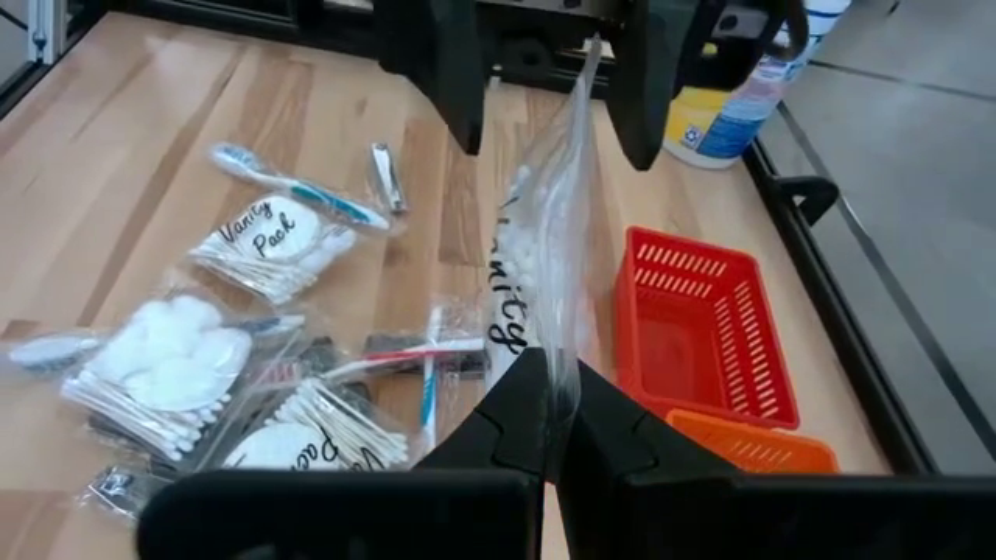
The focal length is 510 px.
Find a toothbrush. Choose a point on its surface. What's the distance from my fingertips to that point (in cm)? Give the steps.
Where the fingertips would meet: pixel (547, 368), depth ≈ 10.9 cm
Toothbrush: pixel (234, 157), depth ≈ 42.0 cm
Forward = object depth - fingertip depth = 42.0 - 10.9 = 31.1 cm
Right of the fingertips ≈ -23.2 cm
Down from the fingertips ≈ -12.3 cm
Straight-line distance = √(forward² + right² + down²) = √(31.1² + (-23.2)² + (-12.3)²) = 40.7 cm
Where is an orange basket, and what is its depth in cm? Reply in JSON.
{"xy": [763, 450], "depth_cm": 32.1}
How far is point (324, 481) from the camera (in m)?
0.04
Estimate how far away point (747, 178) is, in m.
0.58
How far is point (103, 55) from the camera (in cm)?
48.0
